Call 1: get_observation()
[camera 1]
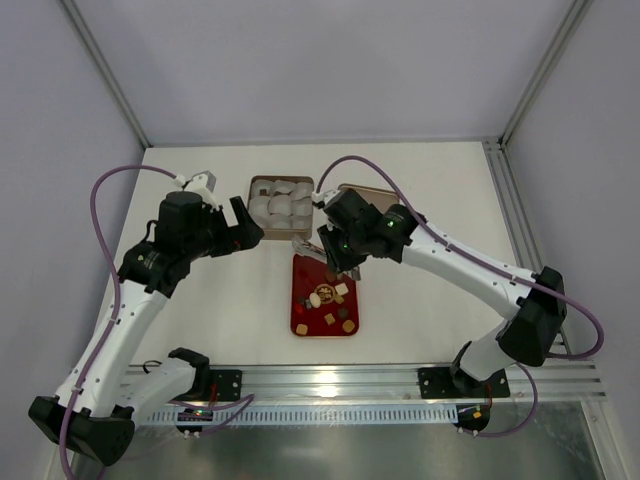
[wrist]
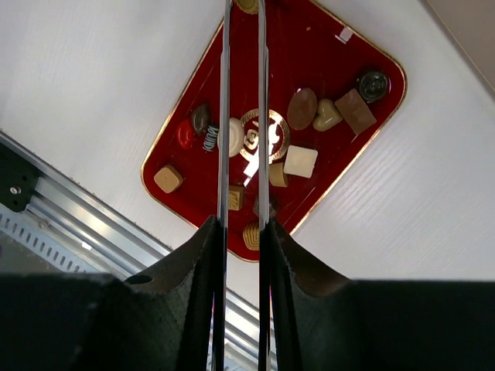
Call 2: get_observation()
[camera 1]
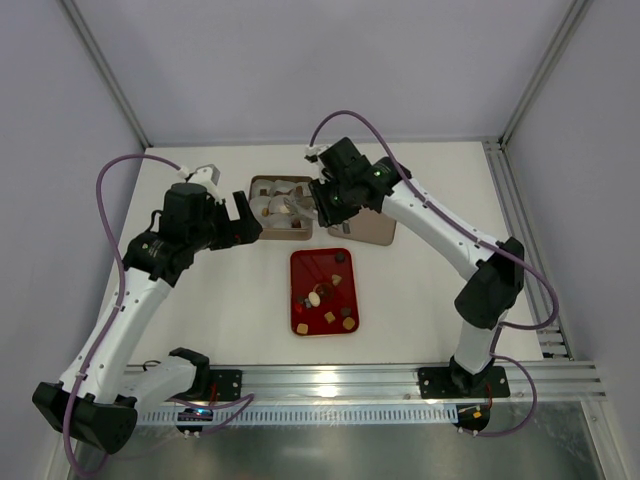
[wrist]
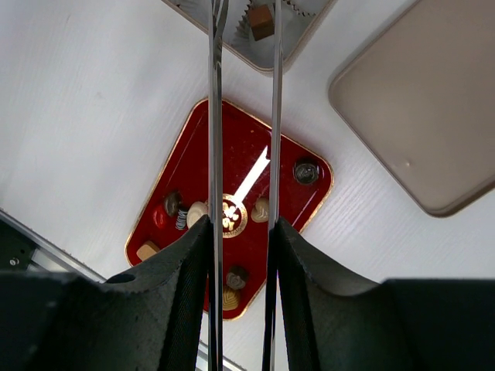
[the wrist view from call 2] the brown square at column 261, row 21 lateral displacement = 1.3cm to the right.
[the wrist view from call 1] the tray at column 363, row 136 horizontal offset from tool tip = 10.6cm to the right.
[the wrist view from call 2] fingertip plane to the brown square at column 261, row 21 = 19.9cm.
